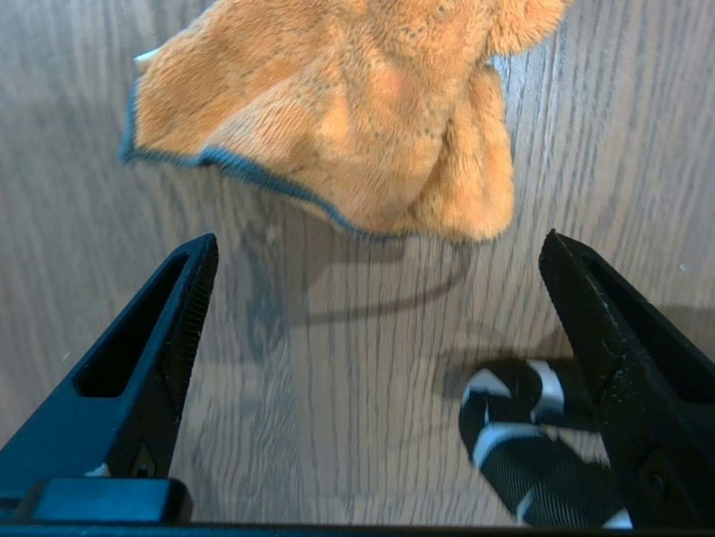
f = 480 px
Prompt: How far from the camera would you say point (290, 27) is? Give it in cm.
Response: 18.3

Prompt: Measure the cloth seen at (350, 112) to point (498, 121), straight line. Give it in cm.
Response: 7.2

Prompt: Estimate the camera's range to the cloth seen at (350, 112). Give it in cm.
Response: 19.0

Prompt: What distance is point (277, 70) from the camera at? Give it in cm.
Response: 19.1

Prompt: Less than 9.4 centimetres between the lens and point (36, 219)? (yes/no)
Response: no

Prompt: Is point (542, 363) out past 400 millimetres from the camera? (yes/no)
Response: no

